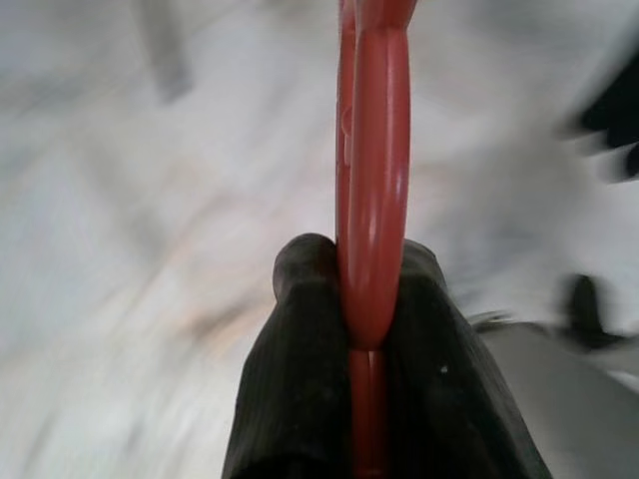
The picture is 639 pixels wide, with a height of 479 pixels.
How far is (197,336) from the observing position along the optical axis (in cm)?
70.2

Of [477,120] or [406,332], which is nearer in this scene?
[406,332]

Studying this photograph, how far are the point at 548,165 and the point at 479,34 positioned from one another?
0.277m

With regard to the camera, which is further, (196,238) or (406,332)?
(196,238)

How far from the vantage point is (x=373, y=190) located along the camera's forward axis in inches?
2.43

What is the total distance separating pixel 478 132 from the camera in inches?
29.80

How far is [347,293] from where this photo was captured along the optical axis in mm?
65

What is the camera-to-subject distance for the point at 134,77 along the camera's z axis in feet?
2.554

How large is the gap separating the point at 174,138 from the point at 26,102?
32.1 centimetres

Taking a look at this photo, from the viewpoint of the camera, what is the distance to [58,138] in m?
0.786

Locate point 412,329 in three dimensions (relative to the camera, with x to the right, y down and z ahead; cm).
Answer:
(1.3, 1.4, 6.0)

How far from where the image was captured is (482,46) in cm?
76.3

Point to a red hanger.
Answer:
(375,180)

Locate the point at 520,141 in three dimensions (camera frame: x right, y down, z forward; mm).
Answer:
(369, -178, 757)

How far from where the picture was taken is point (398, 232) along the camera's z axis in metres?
0.063

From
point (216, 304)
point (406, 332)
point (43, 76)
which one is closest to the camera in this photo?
point (406, 332)

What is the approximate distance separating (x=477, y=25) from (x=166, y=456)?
0.961 metres

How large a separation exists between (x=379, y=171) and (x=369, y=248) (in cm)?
1.2
